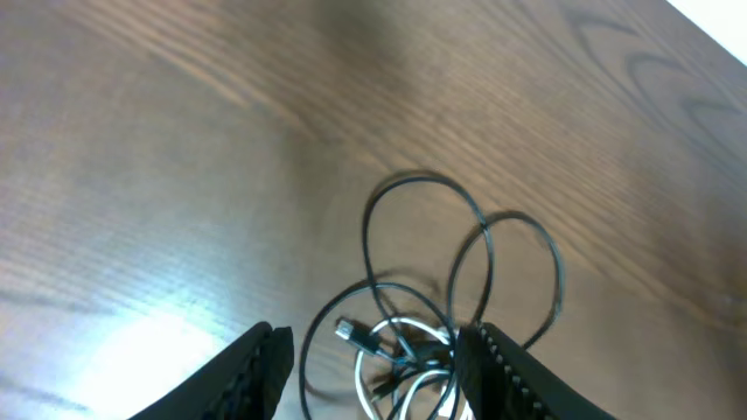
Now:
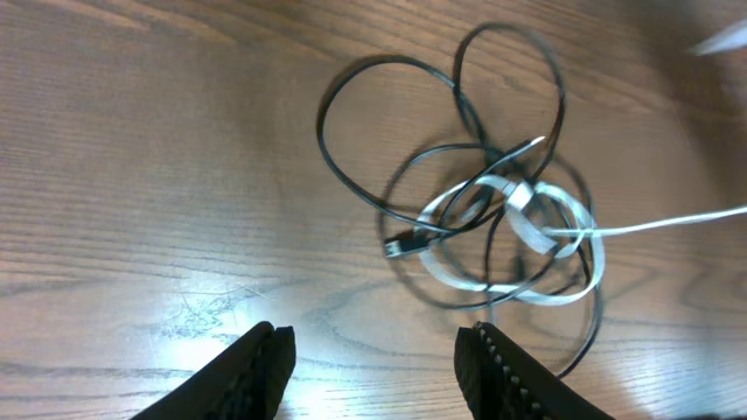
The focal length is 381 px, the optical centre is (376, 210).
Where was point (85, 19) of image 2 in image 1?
[202, 85]
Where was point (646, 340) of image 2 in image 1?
out of view
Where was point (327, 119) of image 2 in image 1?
[372, 226]
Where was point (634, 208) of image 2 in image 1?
[625, 388]
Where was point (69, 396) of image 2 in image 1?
out of view
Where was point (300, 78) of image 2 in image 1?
[361, 184]
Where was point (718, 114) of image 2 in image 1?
[717, 320]
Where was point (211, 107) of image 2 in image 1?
[276, 187]
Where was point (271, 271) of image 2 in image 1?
hidden
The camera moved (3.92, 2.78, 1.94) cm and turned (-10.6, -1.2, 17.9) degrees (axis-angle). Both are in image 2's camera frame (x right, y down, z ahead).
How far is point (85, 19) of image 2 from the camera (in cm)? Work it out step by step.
In image 1: (202, 85)
Lens distortion: small
With the camera's turn undone = (202, 85) rotated by (10.6, 1.2, -17.9) degrees = (157, 68)
Disparity in x = 157 - 85 = 72 px
Pixels from centre = 157 - 376 = -219 px
Depth = (focal length * move right - pixels from centre * move ahead) / disparity = (381 * 3.92 - (-219) * 1.94) / 72 = (1493.52 - (-424.86)) / 72 = 1918.38 / 72 = 26.6 cm
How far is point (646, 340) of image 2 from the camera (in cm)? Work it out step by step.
In image 1: out of view, so can't triangulate
Depth by eye ≈ 44.3 cm
